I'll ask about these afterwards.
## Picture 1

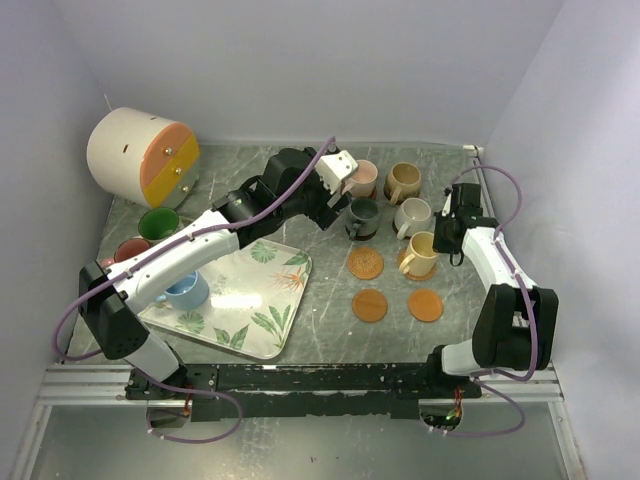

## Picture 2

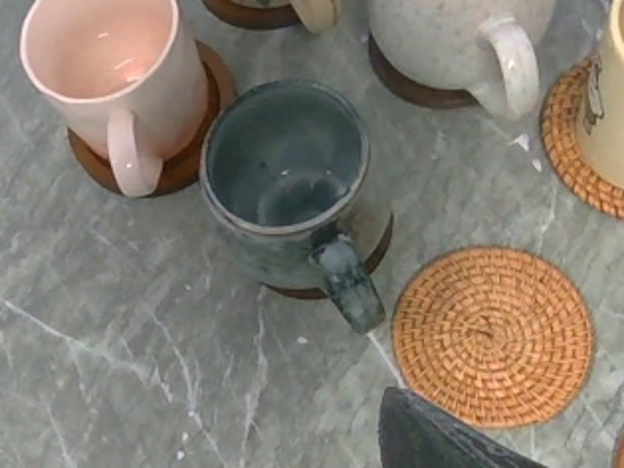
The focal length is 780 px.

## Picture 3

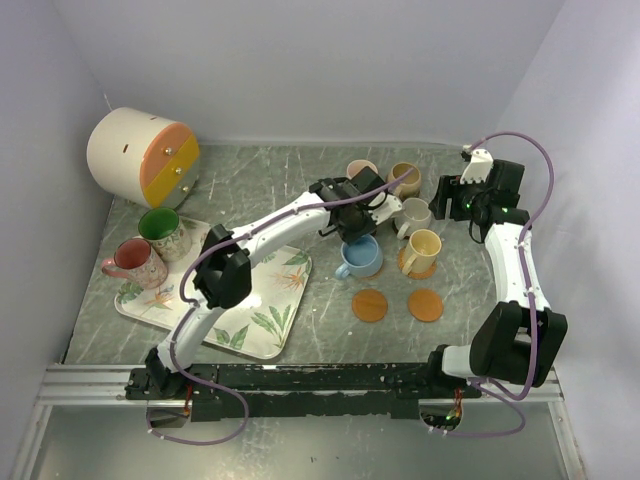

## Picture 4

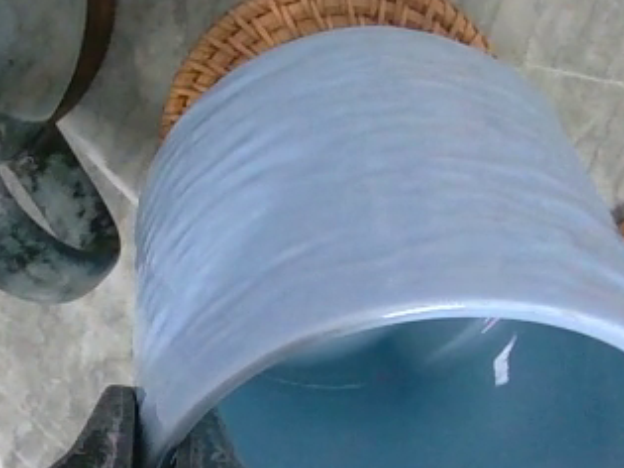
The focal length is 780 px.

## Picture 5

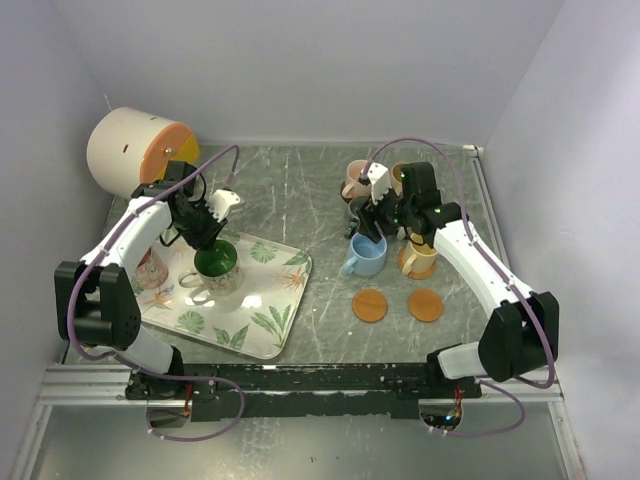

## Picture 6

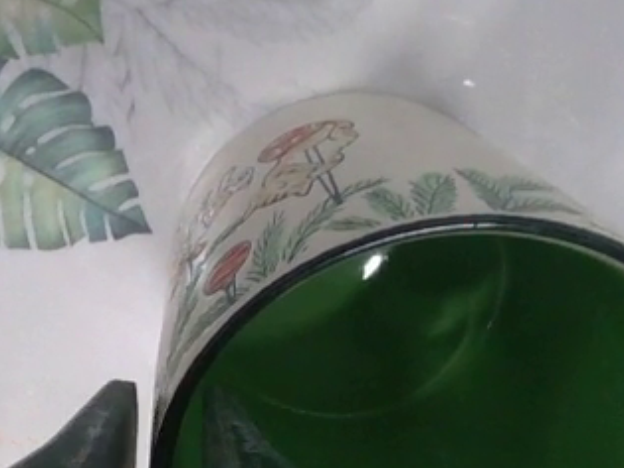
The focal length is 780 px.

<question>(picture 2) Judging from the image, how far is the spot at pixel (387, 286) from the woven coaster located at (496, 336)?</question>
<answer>~0.063 m.</answer>
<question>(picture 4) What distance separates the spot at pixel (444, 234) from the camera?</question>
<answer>~0.112 m.</answer>
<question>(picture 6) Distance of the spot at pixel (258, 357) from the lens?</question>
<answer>~0.230 m.</answer>
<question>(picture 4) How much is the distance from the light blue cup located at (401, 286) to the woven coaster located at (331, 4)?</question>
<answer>~0.128 m.</answer>
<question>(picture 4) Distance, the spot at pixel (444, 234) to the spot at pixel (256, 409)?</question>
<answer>~0.090 m.</answer>
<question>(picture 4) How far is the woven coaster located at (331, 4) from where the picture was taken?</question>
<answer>~0.213 m.</answer>
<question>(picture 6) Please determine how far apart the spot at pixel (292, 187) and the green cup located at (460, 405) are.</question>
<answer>~0.102 m.</answer>
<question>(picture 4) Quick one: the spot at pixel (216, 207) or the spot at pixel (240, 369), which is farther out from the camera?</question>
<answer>The spot at pixel (216, 207).</answer>
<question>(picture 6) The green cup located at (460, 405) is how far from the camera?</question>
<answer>~0.223 m.</answer>
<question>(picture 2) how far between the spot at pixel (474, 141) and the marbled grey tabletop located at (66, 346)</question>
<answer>~0.266 m.</answer>
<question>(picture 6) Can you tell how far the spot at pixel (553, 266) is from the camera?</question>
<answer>~0.198 m.</answer>
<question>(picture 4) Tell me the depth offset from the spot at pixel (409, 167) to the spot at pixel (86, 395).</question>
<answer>~0.123 m.</answer>
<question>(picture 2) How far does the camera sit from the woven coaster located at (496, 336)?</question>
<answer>~0.416 m.</answer>
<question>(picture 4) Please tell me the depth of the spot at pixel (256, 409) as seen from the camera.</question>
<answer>~0.185 m.</answer>
